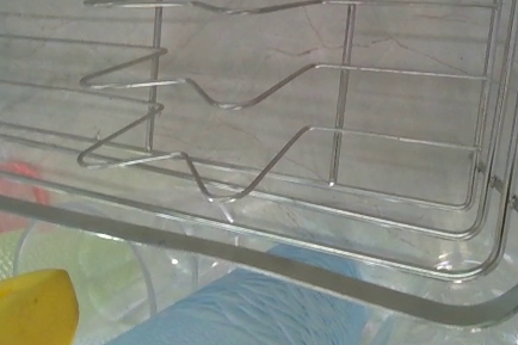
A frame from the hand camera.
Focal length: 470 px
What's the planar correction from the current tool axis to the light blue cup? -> Left 0.016 m; down 0.061 m.
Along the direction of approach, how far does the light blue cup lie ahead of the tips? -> 0.038 m.
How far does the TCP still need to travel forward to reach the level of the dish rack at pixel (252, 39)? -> 0.191 m.
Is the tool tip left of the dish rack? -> Nope.
